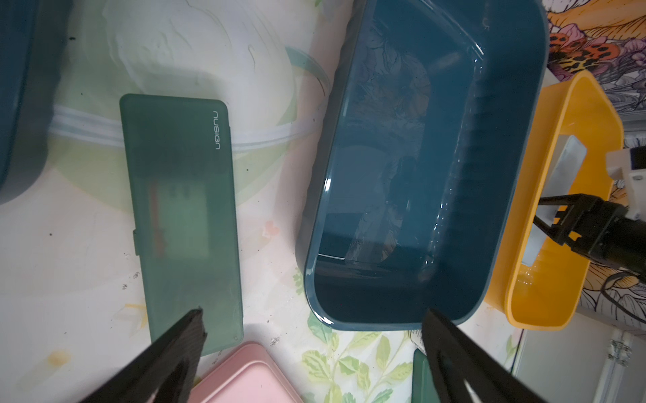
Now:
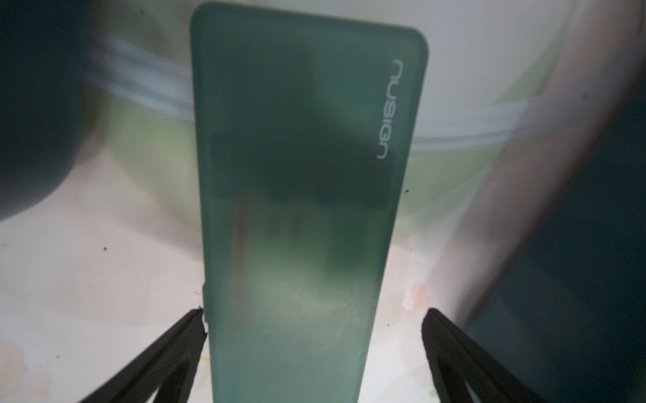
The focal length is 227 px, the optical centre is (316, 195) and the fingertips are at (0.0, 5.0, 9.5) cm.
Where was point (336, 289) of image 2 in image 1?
[212, 223]
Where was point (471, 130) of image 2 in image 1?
[270, 138]
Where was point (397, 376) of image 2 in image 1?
[273, 285]
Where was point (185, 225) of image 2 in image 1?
[113, 208]
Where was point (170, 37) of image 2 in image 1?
[98, 105]
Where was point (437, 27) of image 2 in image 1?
[239, 96]
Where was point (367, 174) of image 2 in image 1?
[215, 157]
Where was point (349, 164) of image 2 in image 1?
[205, 153]
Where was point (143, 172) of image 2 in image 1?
[83, 178]
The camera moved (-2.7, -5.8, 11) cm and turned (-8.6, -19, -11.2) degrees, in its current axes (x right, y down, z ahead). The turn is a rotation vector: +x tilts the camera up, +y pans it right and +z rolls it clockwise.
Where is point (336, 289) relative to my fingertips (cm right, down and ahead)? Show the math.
Same point in image 1: (212, 223)
Lens distortion: small
Corrected for the turn = (212, 223) rotated by (8.6, 19, 11.2) degrees = (294, 176)
Parallax in y = 176 - 289 = -113 px
Pixels from centre = 176 - 195 = -19 px
Depth = (focal length * move down - pixels from centre * move ahead) / parallax = (227 * (-5.8) - (-19) * 11) / (-113) = (-1316.6 - (-209)) / (-113) = -1107.6 / (-113) = 9.8 cm
Right of the camera ≈ 0.9 cm
Down from the camera ≈ 3.9 cm
Offset = (right, down, depth) - fingertips = (0.9, 3.9, 9.8) - (0.0, 5.0, 9.5) = (0.9, -1.1, 0.3) cm
Is that point where the fingertips would close? maybe
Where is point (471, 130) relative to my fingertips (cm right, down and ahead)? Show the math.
Same point in image 1: (270, 138)
Lens distortion: small
Corrected for the turn = (270, 138) rotated by (8.6, 19, 11.2) degrees = (361, 99)
Parallax in x = 361 - 471 = -110 px
Pixels from centre = 361 - 316 = 45 px
Depth = (focal length * move right - pixels from centre * move ahead) / parallax = (227 * (-2.7) - 45 * 11) / (-110) = (-612.9 - 495) / (-110) = -1107.9 / (-110) = 10.1 cm
Right of the camera ≈ 7.0 cm
Down from the camera ≈ -2.7 cm
Offset = (right, down, depth) - fingertips = (7.0, -2.7, 10.1) - (0.0, 5.0, 9.5) = (7.0, -7.7, 0.6) cm
Is that point where the fingertips would close? no
